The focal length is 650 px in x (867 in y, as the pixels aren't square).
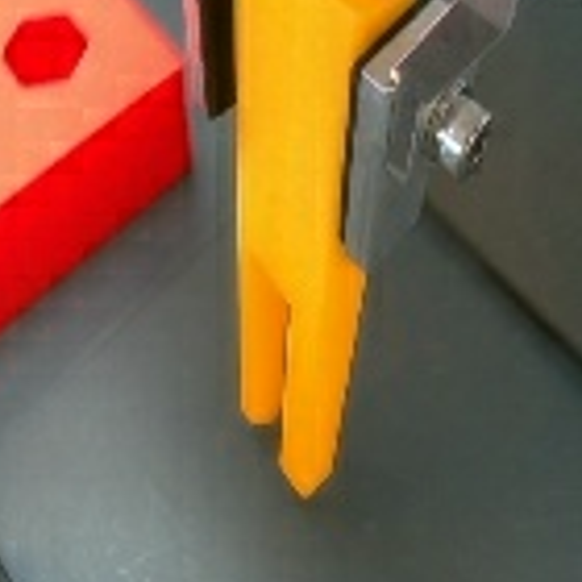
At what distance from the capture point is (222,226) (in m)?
0.296

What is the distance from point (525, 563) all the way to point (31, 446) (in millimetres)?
189

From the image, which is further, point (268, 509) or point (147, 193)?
point (147, 193)

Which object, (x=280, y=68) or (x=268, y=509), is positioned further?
(x=268, y=509)

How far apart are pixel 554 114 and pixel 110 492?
0.691 ft

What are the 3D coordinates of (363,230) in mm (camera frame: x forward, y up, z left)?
(126, 9, -14)

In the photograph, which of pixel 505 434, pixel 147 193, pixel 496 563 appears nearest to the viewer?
pixel 496 563

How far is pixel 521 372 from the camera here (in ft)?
0.899

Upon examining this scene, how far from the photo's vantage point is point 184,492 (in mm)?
245

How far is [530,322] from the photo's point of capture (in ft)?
0.932

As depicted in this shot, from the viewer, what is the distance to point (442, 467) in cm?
25.5

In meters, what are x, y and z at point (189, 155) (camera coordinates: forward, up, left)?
(0.301, 0.047, 0.048)

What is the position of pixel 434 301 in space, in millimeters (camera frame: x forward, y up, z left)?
(286, -3, -62)

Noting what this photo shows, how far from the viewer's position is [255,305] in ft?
0.630

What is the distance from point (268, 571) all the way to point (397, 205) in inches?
5.71

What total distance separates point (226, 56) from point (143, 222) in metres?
0.160

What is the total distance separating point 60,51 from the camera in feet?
0.942

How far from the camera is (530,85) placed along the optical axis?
0.895 feet

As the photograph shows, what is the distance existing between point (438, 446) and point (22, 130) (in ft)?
0.614

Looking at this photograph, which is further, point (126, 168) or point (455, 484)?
point (126, 168)

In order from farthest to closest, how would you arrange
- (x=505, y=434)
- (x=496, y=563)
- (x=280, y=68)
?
(x=505, y=434)
(x=496, y=563)
(x=280, y=68)

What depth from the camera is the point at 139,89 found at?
260 mm

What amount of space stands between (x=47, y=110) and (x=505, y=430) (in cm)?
20.6
